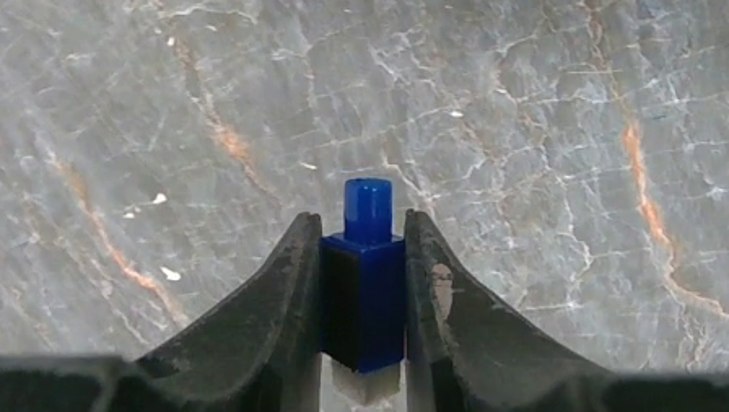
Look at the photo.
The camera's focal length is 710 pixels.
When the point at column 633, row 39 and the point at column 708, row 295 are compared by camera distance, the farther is the point at column 708, row 295.
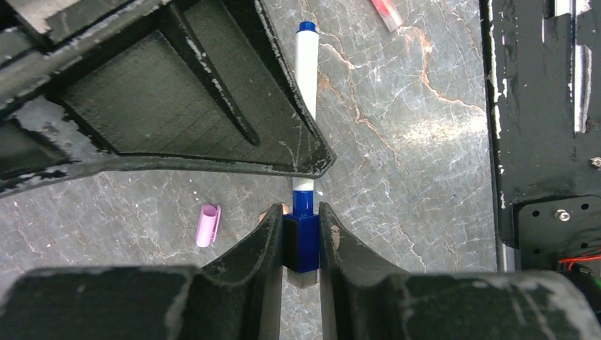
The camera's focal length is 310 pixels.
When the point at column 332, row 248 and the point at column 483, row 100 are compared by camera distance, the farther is the point at column 483, row 100.
